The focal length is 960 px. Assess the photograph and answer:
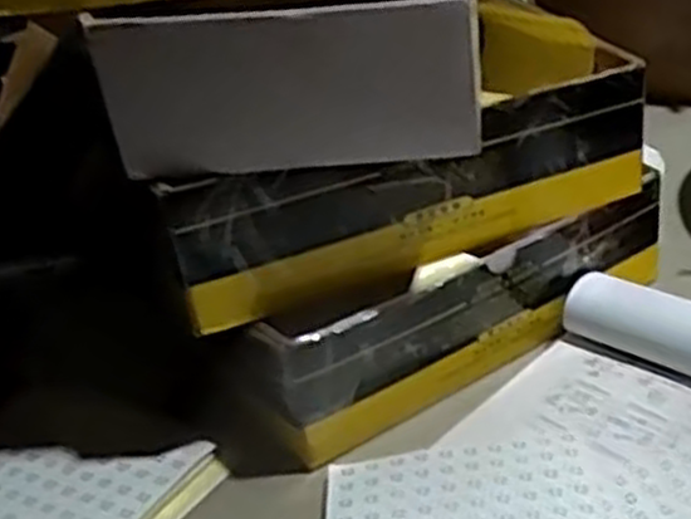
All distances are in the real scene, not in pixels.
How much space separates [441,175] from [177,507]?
0.652 ft

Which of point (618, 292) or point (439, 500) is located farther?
point (618, 292)

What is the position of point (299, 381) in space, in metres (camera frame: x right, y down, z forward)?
(-0.020, 0.056, 0.449)

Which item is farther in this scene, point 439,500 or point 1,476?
point 1,476

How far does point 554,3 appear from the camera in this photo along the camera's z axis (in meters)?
0.735

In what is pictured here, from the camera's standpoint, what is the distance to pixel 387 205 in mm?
453

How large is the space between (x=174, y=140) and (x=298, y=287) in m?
0.086

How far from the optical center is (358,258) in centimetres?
46.2

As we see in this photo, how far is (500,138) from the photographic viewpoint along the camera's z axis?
1.507ft

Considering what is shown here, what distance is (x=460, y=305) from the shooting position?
0.477 meters

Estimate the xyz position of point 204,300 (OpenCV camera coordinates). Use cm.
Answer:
(-6.0, 1.9, 44.0)

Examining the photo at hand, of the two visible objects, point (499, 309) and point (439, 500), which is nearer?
point (439, 500)

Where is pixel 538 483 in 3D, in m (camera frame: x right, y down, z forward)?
(0.088, 0.103, 0.431)

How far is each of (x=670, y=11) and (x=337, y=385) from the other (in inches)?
17.49

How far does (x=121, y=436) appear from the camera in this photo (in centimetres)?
57.3

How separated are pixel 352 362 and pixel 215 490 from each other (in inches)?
3.61

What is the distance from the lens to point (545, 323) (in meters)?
0.516

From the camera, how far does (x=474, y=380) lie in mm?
507

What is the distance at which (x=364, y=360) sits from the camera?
1.507 ft

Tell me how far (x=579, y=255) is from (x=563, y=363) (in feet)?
0.198

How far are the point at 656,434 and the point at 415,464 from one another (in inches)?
4.60
